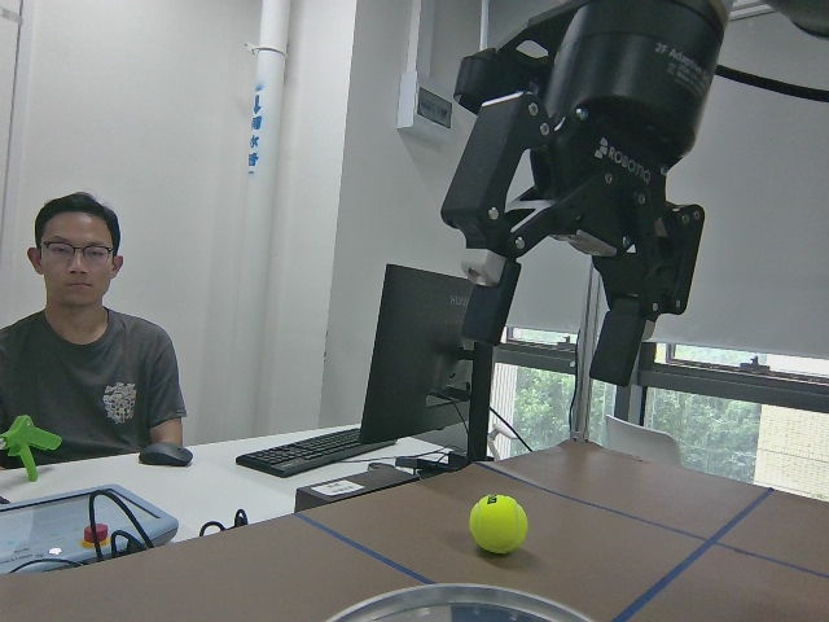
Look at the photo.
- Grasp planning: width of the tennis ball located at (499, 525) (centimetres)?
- Approx. 6.9cm
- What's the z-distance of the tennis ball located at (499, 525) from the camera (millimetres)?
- Approx. 689mm
